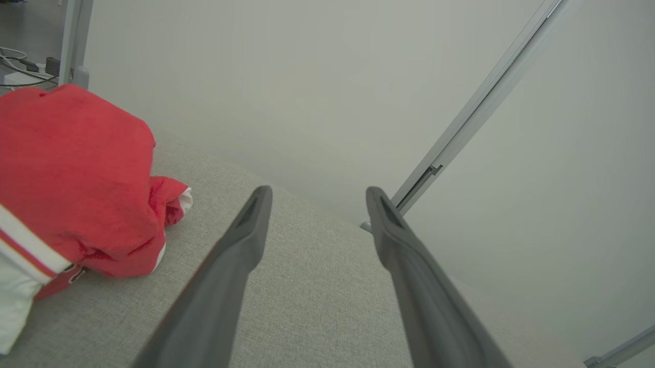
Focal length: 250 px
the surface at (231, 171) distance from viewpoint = 42.8 centimeters
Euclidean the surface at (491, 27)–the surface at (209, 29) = 67.2 centimeters
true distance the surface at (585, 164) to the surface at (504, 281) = 43.8 centimeters
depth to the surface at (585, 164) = 65.0 centimeters
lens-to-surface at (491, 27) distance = 55.5 centimeters
